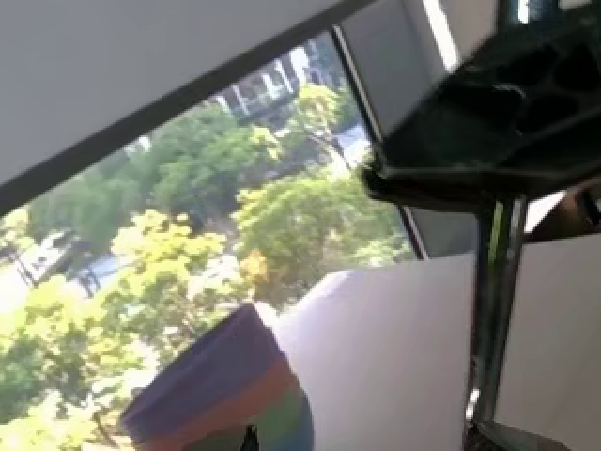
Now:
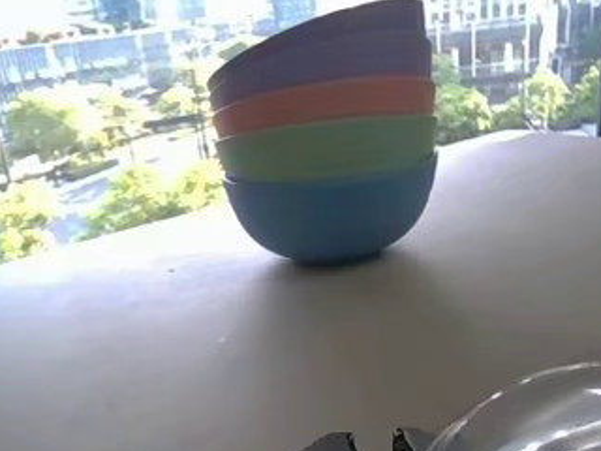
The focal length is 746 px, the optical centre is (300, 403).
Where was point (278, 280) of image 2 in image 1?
out of view
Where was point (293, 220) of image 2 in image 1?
out of view
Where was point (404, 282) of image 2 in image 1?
out of view
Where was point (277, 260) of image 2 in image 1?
out of view
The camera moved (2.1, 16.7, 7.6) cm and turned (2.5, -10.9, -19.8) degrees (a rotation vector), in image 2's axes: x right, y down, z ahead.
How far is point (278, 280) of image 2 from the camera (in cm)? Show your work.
Same point in image 1: out of view, so can't triangulate
Depth ≈ 41.4 cm
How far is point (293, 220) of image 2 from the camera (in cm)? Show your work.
Same point in image 1: out of view, so can't triangulate
Depth ≈ 39.9 cm
